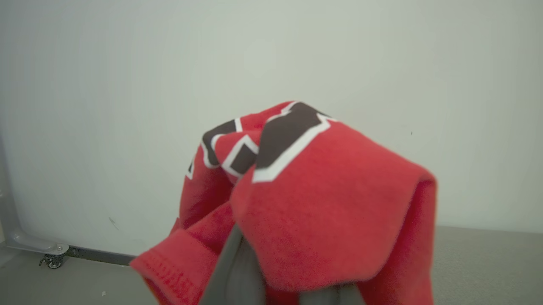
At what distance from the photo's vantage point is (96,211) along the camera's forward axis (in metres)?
0.643

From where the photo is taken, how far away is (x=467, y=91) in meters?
0.485

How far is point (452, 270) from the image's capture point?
0.359m

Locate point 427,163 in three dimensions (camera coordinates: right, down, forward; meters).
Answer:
(0.408, 0.032, 0.545)

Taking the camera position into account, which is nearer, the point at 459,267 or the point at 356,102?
the point at 459,267

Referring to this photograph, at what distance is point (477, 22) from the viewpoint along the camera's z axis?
434 mm

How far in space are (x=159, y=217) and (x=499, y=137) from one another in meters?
0.977

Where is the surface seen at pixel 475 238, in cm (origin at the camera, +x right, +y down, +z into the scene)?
(46.8, 20.2, 46.5)

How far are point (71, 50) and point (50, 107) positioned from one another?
0.177m

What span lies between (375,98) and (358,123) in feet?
0.224

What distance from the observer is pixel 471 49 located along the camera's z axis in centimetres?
45.3

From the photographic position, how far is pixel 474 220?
1.967ft

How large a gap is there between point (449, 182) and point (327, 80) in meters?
0.443

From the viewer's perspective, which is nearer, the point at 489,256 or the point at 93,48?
the point at 489,256

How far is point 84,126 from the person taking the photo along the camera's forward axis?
55.7cm

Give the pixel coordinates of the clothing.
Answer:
(323, 212)

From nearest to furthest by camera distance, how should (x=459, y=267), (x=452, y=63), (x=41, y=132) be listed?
1. (x=459, y=267)
2. (x=452, y=63)
3. (x=41, y=132)

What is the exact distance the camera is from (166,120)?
21.48 inches
